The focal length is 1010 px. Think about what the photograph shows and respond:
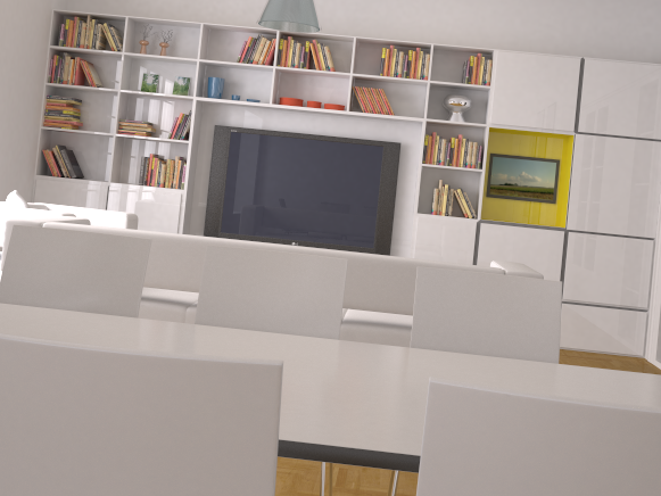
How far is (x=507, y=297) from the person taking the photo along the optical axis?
10.9 feet

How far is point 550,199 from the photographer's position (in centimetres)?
880

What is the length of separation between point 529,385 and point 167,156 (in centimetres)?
690

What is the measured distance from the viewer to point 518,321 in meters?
3.28

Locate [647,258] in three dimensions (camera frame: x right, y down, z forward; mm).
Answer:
(2668, 89, 8481)

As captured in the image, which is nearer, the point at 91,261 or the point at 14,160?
the point at 91,261

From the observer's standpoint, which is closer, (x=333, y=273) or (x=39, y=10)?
(x=333, y=273)

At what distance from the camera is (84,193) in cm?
880

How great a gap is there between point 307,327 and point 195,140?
18.9 feet

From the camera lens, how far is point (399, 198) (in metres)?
8.90

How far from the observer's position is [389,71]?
28.4 feet

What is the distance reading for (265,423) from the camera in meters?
1.33

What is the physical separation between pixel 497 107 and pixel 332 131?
4.83ft

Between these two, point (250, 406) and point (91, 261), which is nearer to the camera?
point (250, 406)

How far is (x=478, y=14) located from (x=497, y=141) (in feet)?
3.81

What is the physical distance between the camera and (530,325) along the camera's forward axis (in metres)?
3.27

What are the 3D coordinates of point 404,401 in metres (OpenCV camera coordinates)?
(0.16, 0.32, 2.16)

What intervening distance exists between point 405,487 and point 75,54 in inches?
244

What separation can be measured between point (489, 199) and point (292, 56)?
7.00ft

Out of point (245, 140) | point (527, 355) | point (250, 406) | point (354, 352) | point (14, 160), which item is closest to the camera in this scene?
point (250, 406)

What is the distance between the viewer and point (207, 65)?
29.3 ft

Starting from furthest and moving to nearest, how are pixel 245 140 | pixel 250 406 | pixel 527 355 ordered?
pixel 245 140 > pixel 527 355 > pixel 250 406

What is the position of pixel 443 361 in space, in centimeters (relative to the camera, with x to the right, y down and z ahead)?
(30, 30, 274)
